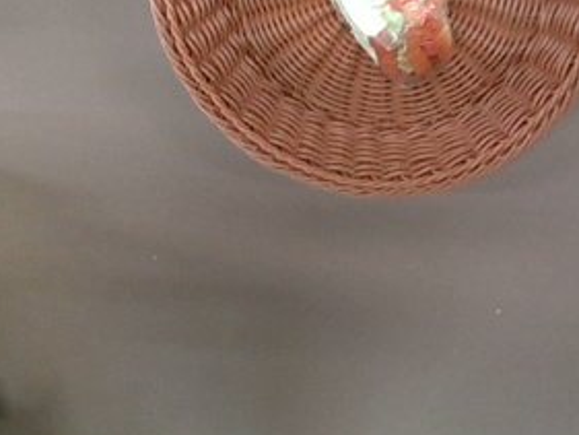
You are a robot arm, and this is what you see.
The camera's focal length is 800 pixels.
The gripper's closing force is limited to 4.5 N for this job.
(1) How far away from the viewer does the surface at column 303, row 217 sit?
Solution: 62.2 centimeters
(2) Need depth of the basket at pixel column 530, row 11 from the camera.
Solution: 52.4 centimeters
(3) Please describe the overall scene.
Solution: A round, reddish-brown woven basket sits at the top of the view on a plain grey-brown surface, and it is partly cut off by the edge of the photo. Inside it is a shiny wrapped item with orange, white and green colouring. The rest of the surface is largely empty, apart from soft shadows and a few tiny specks.
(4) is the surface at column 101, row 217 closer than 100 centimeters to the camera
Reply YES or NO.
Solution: YES
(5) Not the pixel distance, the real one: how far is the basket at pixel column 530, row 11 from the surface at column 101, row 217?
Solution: 36.3 centimeters
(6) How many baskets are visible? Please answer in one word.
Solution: One
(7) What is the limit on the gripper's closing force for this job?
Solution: The gripper's closing force is limited to 4.5 N.
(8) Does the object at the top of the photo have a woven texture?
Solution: Yes, it does.
